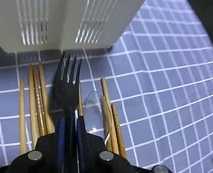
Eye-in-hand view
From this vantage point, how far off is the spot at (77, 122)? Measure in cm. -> 11.3 centimetres
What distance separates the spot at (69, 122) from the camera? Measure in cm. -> 11.7 centimetres
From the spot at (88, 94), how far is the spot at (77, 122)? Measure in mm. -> 75 millimetres
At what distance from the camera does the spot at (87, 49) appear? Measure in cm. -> 20.4 centimetres
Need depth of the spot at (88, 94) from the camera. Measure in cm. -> 18.7 centimetres
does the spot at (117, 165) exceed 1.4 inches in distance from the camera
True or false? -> true
